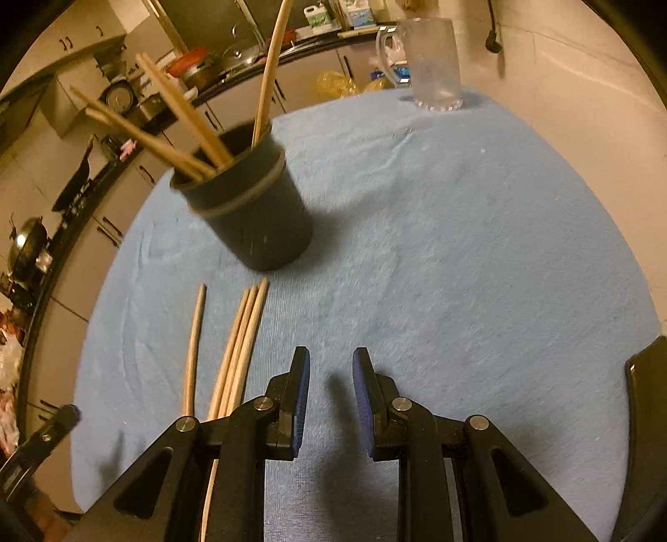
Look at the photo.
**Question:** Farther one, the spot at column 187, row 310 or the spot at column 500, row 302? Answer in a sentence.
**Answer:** The spot at column 187, row 310 is further away.

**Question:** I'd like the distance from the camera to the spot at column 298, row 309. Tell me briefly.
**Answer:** 18.0 cm, roughly.

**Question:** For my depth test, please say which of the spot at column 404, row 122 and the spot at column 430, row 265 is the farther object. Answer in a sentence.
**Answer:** My answer is the spot at column 404, row 122.

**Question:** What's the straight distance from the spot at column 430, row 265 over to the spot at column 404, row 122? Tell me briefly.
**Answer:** Estimated: 23.4 cm.

